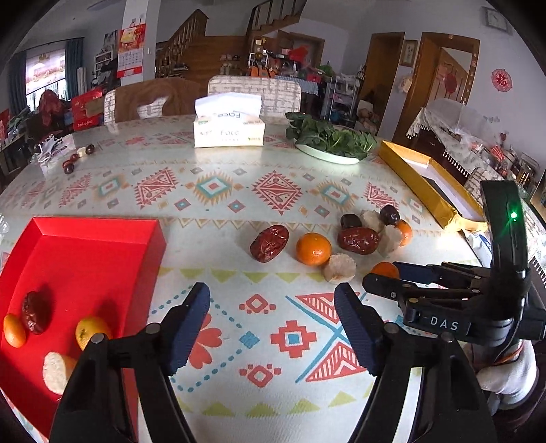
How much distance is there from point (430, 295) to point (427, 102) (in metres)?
3.115

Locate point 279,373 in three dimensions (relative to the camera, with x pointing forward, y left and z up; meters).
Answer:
(0.130, -0.006, -0.108)

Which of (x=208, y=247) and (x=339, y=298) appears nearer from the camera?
(x=339, y=298)

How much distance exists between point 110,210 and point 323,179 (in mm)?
337

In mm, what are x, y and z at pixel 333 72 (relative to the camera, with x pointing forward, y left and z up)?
(3522, -1362, 3487)

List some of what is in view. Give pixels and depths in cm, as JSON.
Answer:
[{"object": "tissue box", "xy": [229, 128], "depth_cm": 35.8}, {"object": "red date", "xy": [269, 243], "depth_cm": 19.2}, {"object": "red tray", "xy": [102, 239], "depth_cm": 18.1}, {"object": "yellow box", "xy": [423, 184], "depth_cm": 34.1}]

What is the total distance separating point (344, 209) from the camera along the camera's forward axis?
288 millimetres

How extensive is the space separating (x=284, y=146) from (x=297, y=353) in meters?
0.399

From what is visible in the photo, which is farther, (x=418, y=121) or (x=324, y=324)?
(x=418, y=121)

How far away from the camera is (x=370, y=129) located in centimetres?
282.8

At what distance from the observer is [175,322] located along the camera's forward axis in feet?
0.247

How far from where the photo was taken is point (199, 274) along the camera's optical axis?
18.4 centimetres

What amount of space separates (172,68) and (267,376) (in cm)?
400.6

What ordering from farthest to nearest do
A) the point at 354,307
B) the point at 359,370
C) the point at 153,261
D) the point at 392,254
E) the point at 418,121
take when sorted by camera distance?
the point at 418,121 → the point at 392,254 → the point at 153,261 → the point at 359,370 → the point at 354,307

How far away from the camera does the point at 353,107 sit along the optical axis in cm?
323.0

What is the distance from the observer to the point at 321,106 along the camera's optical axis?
349.0 cm

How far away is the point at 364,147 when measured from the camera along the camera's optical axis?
0.414 meters

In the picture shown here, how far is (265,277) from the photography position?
0.192 meters
